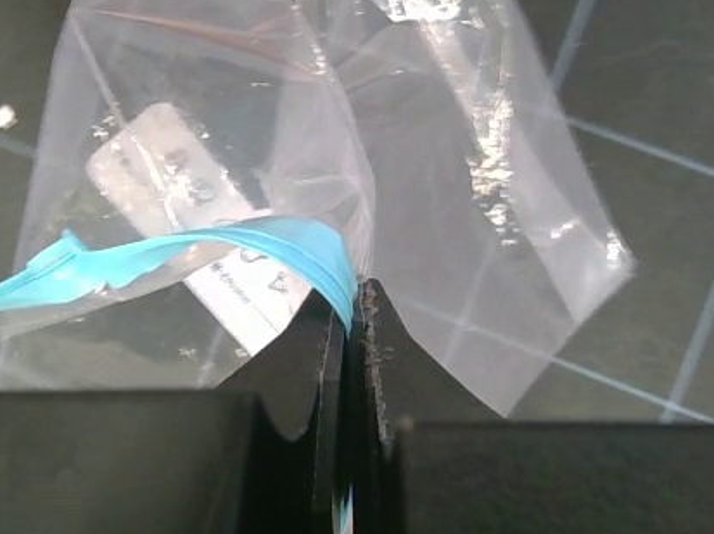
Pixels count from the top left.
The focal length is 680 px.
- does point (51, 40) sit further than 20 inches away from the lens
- no
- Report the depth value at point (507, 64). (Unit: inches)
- about 12.5 inches
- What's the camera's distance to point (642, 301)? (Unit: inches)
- about 12.5 inches
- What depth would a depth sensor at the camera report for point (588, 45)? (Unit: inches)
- about 12.3 inches
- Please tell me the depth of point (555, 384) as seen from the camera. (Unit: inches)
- about 12.8 inches
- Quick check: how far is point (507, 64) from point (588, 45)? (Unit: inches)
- about 1.5 inches
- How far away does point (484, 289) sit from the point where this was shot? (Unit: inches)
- about 12.8 inches
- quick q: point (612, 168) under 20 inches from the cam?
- yes
